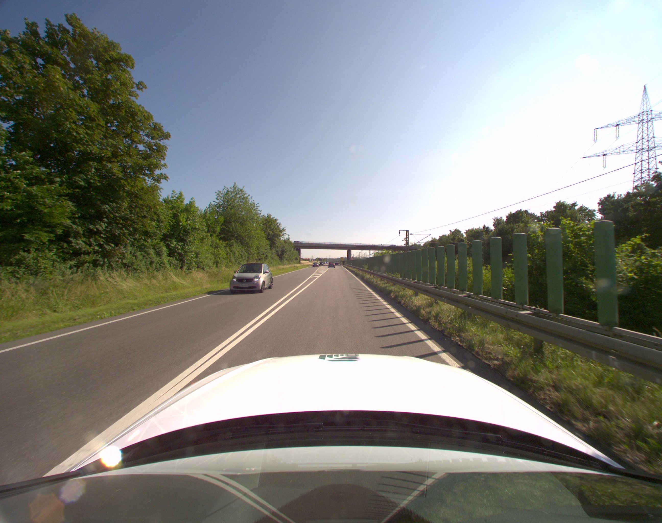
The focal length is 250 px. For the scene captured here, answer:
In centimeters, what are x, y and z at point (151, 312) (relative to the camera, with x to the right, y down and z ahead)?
(-599, 169, 808)

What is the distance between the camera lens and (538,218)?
50.5 meters

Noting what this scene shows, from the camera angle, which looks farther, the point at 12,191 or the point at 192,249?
the point at 192,249

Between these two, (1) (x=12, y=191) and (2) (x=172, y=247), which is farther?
(2) (x=172, y=247)

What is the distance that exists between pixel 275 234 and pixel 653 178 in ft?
160

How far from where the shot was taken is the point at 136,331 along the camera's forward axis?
18.9 ft

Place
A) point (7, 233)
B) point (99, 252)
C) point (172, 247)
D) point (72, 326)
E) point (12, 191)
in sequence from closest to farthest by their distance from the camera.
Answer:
point (72, 326) < point (7, 233) < point (12, 191) < point (99, 252) < point (172, 247)

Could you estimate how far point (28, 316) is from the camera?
7066mm

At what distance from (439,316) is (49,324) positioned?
400 inches

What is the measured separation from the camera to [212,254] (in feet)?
78.0

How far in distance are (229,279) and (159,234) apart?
7.01 metres

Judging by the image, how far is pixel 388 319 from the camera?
6580mm

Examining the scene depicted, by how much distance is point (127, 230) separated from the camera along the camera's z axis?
12.5 meters

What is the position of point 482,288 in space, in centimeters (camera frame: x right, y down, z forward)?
(328, 64, 554)

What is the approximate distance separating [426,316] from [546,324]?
3.44m

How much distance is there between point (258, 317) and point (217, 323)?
1.14 meters

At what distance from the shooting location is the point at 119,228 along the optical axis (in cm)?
1179

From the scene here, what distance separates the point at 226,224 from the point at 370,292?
2605cm

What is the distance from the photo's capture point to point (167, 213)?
15197 mm

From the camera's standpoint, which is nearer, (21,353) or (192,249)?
(21,353)

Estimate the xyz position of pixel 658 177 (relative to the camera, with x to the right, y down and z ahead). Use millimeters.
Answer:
(33412, -8441, 25679)

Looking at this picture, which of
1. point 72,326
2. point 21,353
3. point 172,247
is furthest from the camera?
point 172,247

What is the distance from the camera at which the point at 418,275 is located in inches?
376
